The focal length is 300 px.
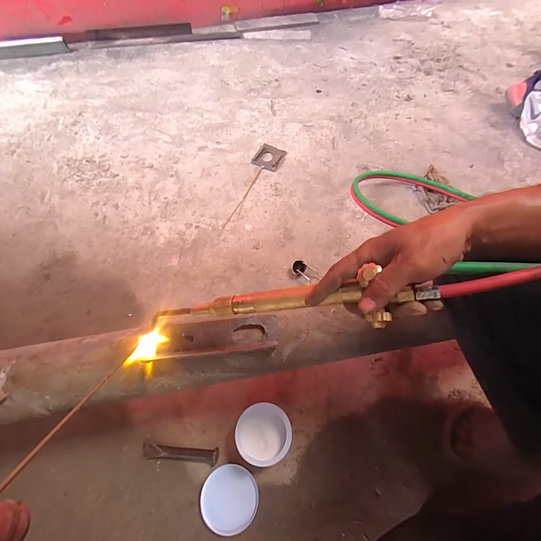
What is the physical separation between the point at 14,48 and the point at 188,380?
1.526 m

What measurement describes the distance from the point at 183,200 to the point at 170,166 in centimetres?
14.7

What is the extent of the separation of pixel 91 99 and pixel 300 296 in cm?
120.6

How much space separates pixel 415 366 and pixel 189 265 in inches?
23.47

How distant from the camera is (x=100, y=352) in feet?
1.512

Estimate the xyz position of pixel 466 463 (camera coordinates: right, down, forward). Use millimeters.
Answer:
(372, 366, 570)

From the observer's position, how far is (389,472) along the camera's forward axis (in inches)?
22.89

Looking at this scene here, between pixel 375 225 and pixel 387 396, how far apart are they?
0.444 m

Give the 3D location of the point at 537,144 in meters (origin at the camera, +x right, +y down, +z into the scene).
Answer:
(0.865, -0.408, 0.974)

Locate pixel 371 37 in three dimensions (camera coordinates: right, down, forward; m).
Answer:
(0.436, -1.009, 1.300)

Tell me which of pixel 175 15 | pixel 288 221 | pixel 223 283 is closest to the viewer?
pixel 223 283

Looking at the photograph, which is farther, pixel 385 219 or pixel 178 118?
pixel 178 118

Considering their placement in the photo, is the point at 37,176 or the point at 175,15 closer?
the point at 37,176

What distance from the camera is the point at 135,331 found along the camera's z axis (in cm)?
48.5

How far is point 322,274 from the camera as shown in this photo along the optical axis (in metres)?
0.772

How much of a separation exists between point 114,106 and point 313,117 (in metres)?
0.715

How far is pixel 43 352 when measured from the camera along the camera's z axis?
1.523 ft

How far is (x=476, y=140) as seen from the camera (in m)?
1.013

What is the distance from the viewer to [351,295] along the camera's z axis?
323mm

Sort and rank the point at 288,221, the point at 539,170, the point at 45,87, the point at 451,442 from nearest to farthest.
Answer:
the point at 451,442, the point at 288,221, the point at 539,170, the point at 45,87

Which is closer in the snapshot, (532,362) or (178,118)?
(532,362)

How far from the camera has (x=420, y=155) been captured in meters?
0.987

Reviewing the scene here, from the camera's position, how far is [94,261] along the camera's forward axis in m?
0.790
